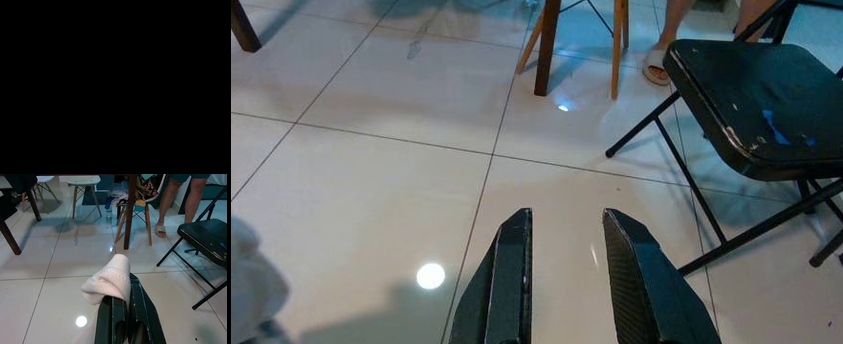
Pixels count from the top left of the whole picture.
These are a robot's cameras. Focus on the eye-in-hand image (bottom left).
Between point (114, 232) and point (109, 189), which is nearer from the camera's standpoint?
point (109, 189)

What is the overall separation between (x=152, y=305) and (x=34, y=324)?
1.000m

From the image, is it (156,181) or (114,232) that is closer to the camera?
(156,181)

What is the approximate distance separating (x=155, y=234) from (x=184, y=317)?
88.9 cm

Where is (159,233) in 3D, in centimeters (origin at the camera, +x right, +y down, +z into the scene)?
(47.3, -27.6, 151.9)

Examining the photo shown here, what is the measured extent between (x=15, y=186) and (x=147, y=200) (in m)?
0.880

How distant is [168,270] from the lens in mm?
1175

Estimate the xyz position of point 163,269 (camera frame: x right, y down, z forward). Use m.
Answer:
(0.399, 0.081, 1.180)

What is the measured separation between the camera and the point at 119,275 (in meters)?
0.076

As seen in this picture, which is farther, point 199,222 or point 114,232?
point 114,232

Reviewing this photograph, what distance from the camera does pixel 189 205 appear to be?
1.303m

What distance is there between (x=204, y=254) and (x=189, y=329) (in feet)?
1.500

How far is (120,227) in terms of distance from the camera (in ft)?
4.365

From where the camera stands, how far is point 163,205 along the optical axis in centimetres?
142.8

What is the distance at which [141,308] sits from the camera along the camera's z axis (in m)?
0.068

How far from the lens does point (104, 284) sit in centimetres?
7.4

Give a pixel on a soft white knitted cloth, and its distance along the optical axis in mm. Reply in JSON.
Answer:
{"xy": [108, 282], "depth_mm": 74}

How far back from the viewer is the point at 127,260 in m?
0.097
